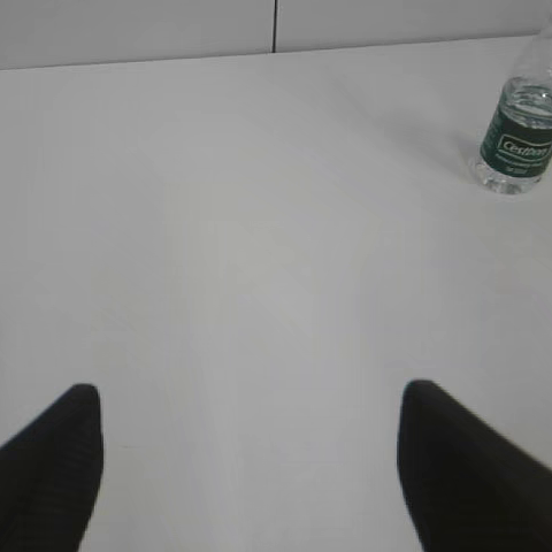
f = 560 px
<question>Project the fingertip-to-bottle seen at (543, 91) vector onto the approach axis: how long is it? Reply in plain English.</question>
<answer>About 37.7 cm along the axis.</answer>
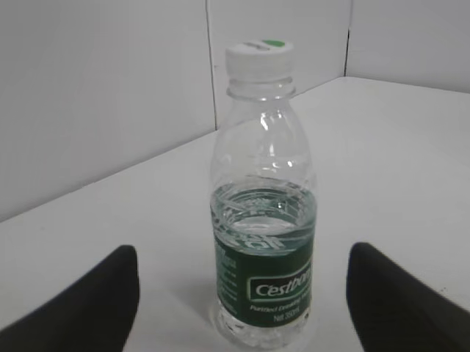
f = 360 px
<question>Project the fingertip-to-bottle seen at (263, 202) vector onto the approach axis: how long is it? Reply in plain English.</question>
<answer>About 6.7 cm along the axis.</answer>
